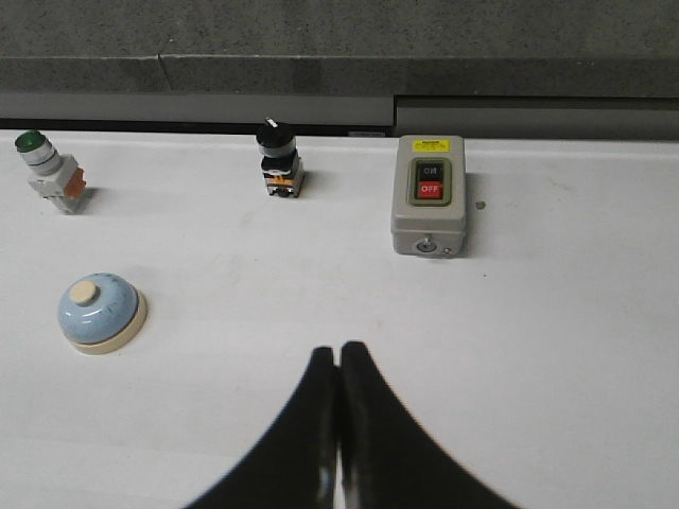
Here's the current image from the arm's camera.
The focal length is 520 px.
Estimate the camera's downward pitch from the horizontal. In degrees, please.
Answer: 52 deg.
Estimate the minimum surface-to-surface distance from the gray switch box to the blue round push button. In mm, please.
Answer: 205 millimetres.
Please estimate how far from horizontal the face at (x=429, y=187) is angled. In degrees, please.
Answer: 3 deg.
